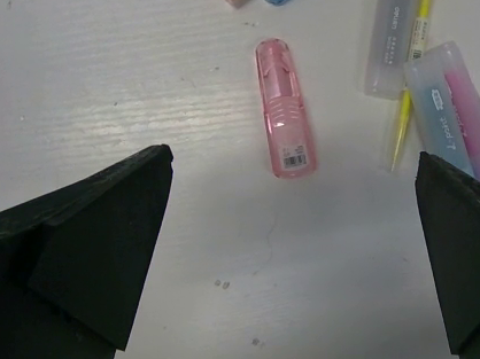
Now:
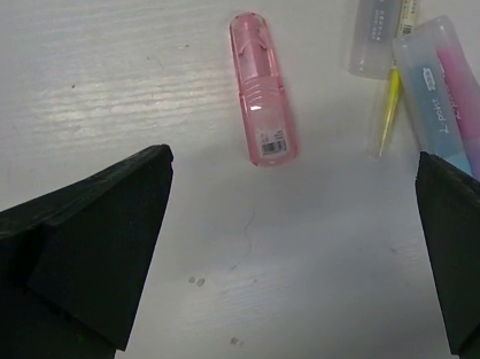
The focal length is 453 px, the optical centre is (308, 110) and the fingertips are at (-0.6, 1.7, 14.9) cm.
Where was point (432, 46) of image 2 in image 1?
[440, 69]
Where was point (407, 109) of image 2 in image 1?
[417, 127]
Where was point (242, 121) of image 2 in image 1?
[266, 136]
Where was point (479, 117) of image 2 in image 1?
out of view
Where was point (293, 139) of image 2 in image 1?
[312, 154]
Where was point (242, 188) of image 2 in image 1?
[265, 199]
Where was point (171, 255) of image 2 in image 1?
[198, 259]
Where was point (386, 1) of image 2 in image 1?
[398, 29]
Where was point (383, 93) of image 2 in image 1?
[395, 112]
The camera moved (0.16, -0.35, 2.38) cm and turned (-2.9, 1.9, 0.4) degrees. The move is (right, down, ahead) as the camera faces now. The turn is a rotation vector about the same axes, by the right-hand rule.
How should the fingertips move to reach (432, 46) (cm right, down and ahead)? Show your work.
Match in image 1: (440, 69)
Lens distortion: small
Without the rotation = (440, 69) rotated by (2.9, -1.9, -0.4) degrees = (424, 45)
Shift in x = 424 - 432 = -8 px, too small to triangulate
Depth by eye ≈ 26.2 cm
Right of the camera = (x - centre x) × depth / focal length = (432 - 308) × 26.2 / 453 = 7.2 cm
Down from the camera = (y - centre y) × depth / focal length = (46 - 110) × 26.2 / 453 = -3.7 cm
From the fingertips = (right, down, depth) - fingertips = (7.2, -3.7, 26.2) - (-0.6, 1.7, 14.9) = (7.8, -5.4, 11.3) cm
Between the fingers? no
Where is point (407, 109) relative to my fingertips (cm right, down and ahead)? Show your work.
Match in image 1: (417, 127)
Lens distortion: small
Without the rotation = (417, 127) rotated by (2.9, -1.9, -0.4) degrees = (401, 103)
Shift in x = 401 - 407 = -6 px, too small to triangulate
Depth by eye ≈ 26.8 cm
Right of the camera = (x - centre x) × depth / focal length = (407 - 308) × 26.8 / 453 = 5.9 cm
Down from the camera = (y - centre y) × depth / focal length = (109 - 110) × 26.8 / 453 = -0.1 cm
From the fingertips = (right, down, depth) - fingertips = (5.9, -0.1, 26.8) - (-0.6, 1.7, 14.9) = (6.5, -1.8, 11.9) cm
Between the fingers? no
